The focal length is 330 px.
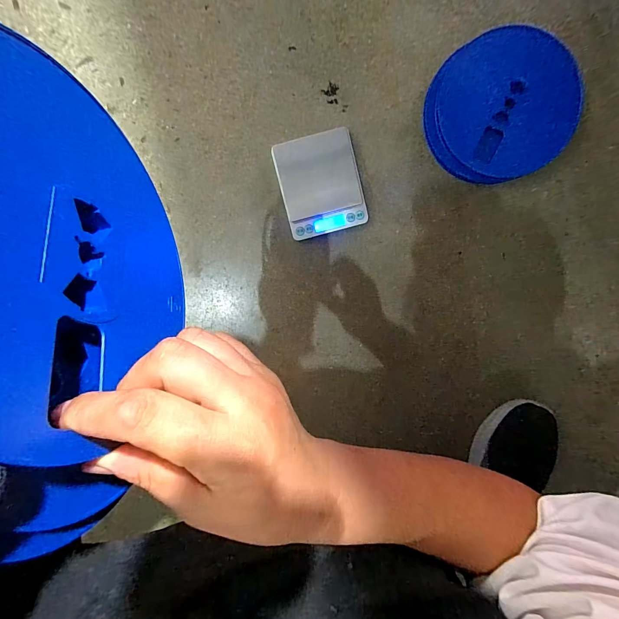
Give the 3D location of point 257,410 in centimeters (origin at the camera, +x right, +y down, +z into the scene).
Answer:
(-2.3, 4.4, 14.5)

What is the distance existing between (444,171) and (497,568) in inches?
16.70

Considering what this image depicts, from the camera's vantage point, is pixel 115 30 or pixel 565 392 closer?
pixel 115 30

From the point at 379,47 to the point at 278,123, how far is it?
6.38 inches

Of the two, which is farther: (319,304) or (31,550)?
(319,304)

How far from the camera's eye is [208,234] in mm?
461

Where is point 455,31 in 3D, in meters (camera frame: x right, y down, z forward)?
(0.188, -0.357, 0.425)

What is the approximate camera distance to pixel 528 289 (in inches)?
18.54

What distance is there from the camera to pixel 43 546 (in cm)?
14.5

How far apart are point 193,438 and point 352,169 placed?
39.9 centimetres

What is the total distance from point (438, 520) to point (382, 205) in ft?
1.21

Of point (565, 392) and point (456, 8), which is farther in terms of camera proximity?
point (565, 392)

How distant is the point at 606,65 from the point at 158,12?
0.58 meters

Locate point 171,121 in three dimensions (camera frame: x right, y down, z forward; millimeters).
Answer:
(-183, -250, 439)

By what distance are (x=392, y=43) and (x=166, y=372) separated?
19.74 inches

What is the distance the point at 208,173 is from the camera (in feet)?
1.47

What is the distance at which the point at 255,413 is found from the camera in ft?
0.47

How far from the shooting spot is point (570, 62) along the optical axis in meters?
0.40

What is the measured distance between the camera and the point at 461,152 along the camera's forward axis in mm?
427

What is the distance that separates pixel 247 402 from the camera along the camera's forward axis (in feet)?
0.47

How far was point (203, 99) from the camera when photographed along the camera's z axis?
0.43 m
